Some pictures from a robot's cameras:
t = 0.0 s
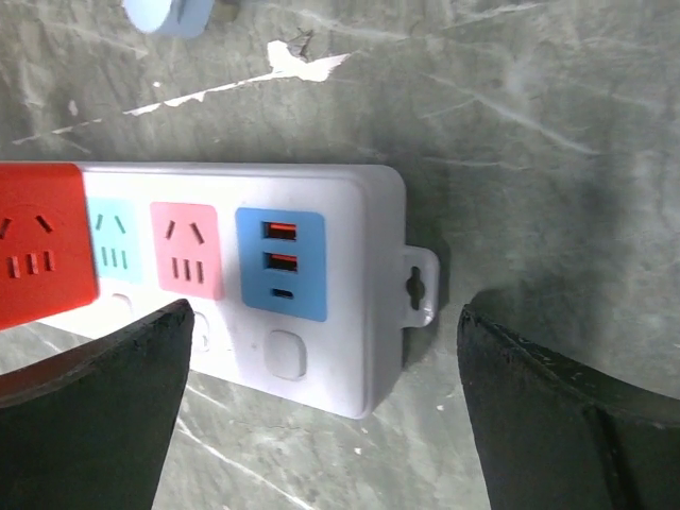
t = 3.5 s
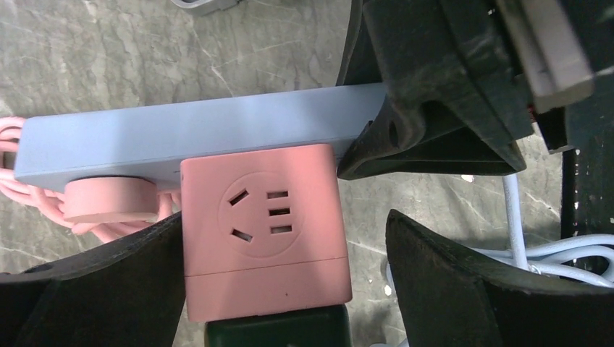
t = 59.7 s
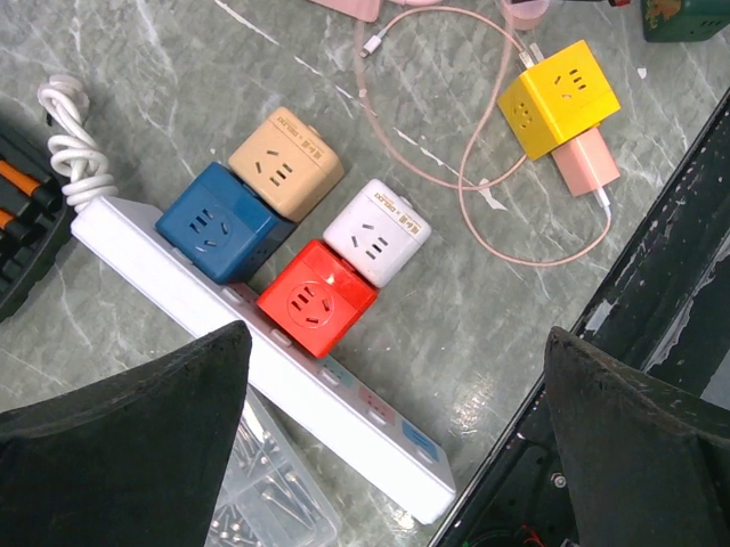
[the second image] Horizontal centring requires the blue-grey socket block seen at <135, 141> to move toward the right.
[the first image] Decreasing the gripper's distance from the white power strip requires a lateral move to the right.
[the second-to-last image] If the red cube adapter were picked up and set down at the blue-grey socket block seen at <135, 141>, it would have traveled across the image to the left.
